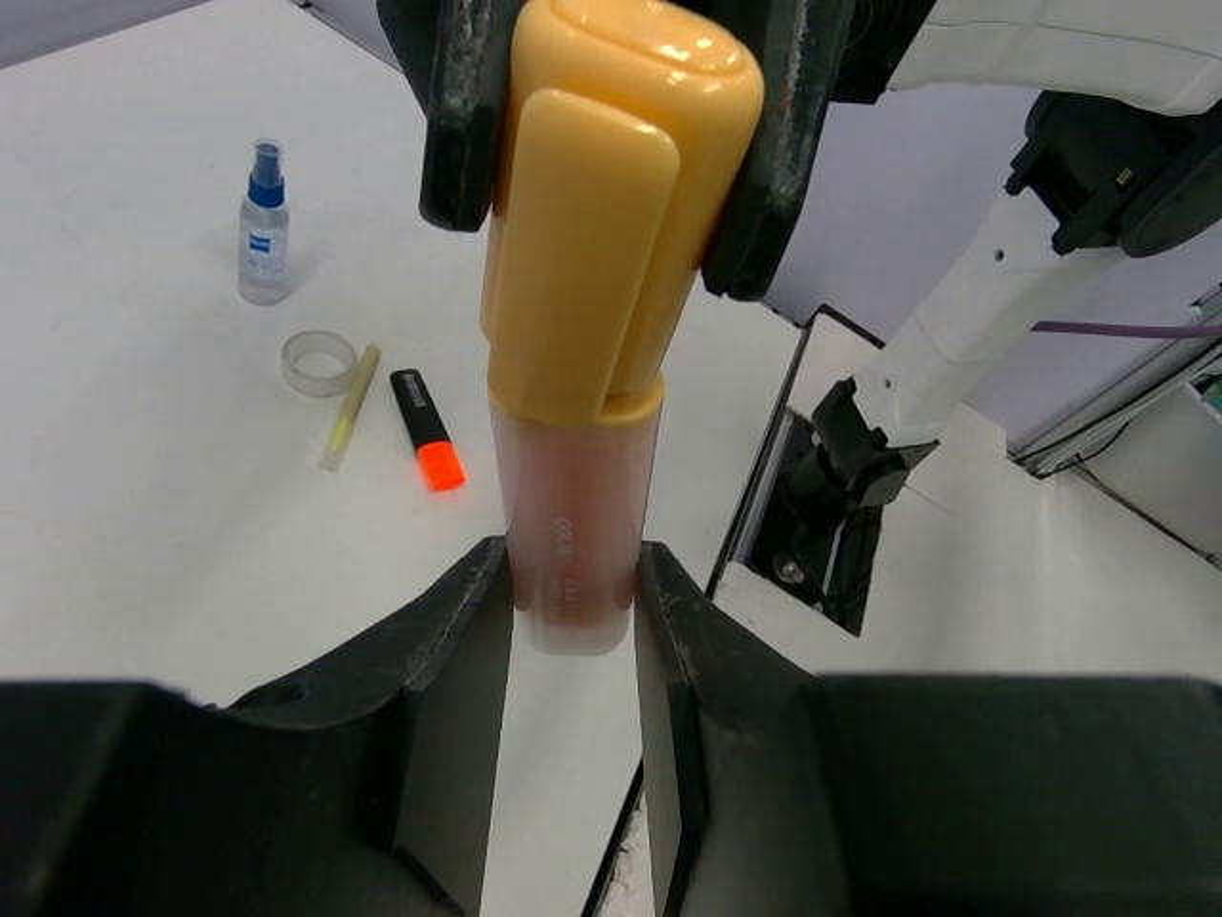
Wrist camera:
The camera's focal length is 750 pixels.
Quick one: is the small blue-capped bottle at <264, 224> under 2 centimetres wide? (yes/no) no
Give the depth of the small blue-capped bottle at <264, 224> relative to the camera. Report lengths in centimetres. about 51.1 centimetres
